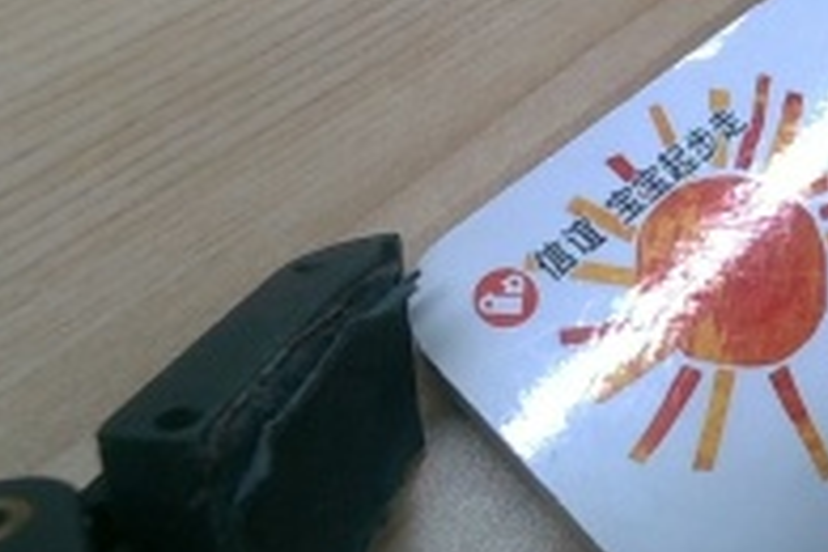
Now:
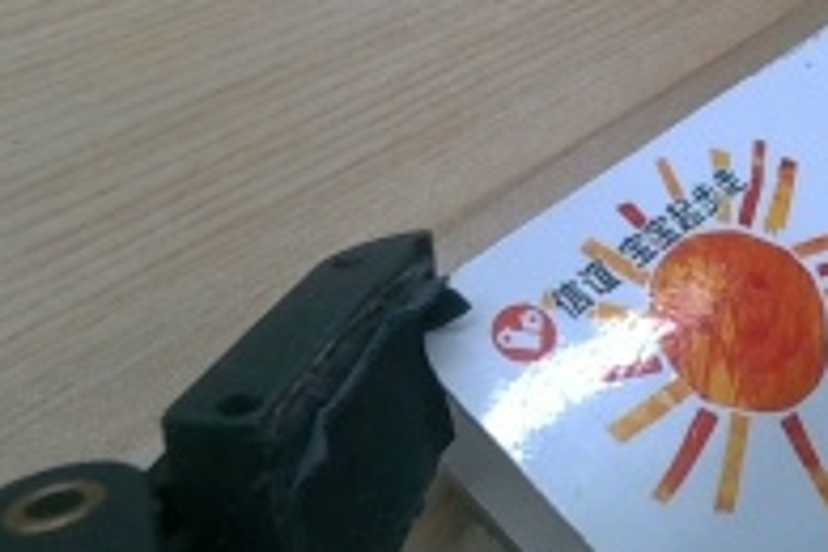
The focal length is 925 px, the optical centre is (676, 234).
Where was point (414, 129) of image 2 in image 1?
[383, 55]
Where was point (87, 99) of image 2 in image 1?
[3, 50]
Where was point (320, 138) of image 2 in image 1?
[275, 72]
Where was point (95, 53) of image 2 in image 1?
out of view
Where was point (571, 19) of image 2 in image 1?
out of view
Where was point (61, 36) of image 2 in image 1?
out of view
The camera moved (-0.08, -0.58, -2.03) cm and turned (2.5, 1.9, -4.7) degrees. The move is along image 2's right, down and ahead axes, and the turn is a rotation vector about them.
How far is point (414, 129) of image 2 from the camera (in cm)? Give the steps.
In image 1: (383, 55)
Lens distortion: small
With the camera's turn undone = (383, 55) rotated by (-2.5, -1.9, 4.7) degrees = (366, 70)
Disparity in y = 70 - 129 = -59 px
Pixels from centre = 70 - 234 = -164 px
Depth = (focal length × move down - pixels from centre × move ahead) / disparity = (925 × (-0.58) - (-164) × (-2.03)) / (-59) = (-536.5 - 332.92) / (-59) = -869.42 / (-59) = 14.7 cm
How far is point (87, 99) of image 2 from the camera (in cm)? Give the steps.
In image 1: (3, 50)
Lens distortion: too large to triangulate
Depth ≈ 13.5 cm
